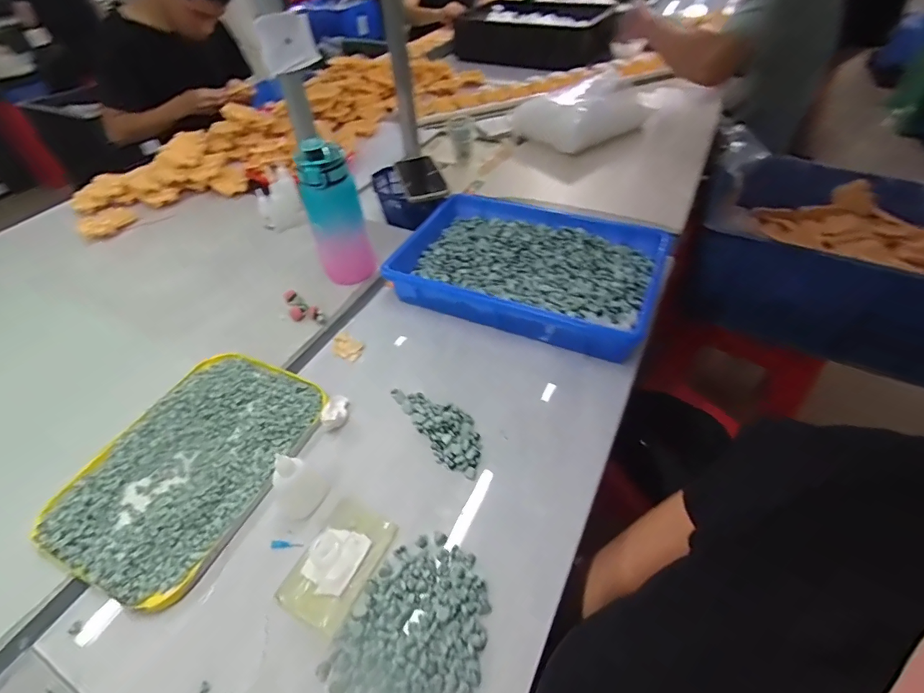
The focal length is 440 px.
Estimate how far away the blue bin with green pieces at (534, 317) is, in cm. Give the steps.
Opposite edges: (389, 255), (650, 325)
Actual size ≈ 41.0 cm
Apparent size = √((650 − 389)² + (325 − 255)²) = 270 px
Depth = focal length × actual size ÷ apparent size = 440 × 41.0 ÷ 270 = 66.8 cm
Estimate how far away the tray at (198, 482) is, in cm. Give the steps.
Opposite edges: (262, 362), (86, 584)
Actual size ≈ 32.1 cm
Apparent size = √((262 − 86)² + (584 − 362)²) = 283 px
Depth = focal length × actual size ÷ apparent size = 440 × 32.1 ÷ 283 = 49.9 cm
